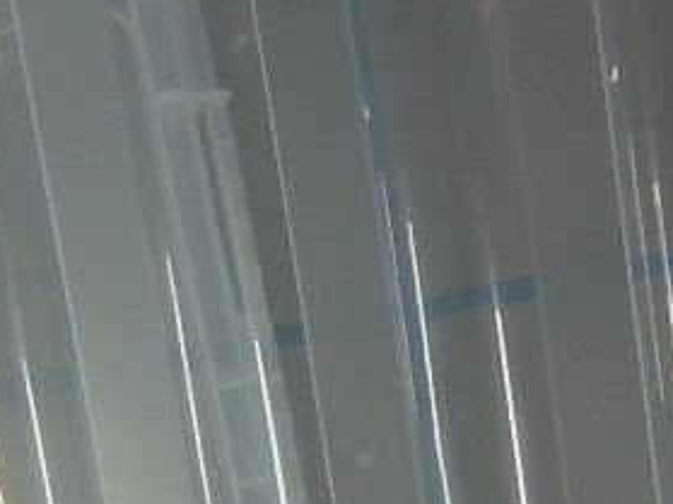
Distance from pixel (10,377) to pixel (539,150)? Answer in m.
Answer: about 0.239m
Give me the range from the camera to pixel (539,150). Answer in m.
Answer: about 0.465m
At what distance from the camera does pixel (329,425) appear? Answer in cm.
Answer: about 47.0cm
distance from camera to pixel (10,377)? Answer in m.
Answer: about 0.468m
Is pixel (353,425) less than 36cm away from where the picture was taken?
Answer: no
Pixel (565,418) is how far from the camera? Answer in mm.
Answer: about 469mm
